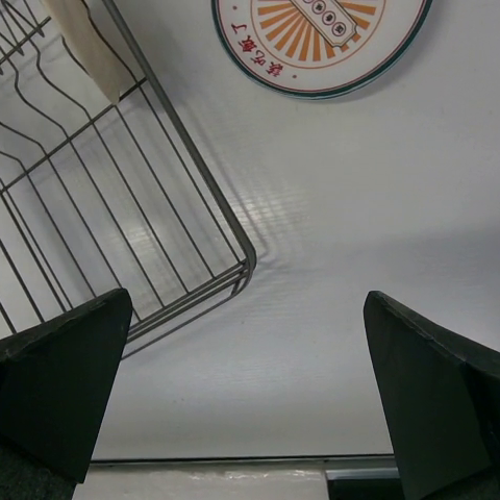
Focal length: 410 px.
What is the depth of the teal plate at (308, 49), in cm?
33.5
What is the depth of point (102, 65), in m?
0.34
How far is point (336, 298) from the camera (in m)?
0.37
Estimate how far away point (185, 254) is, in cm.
39.9
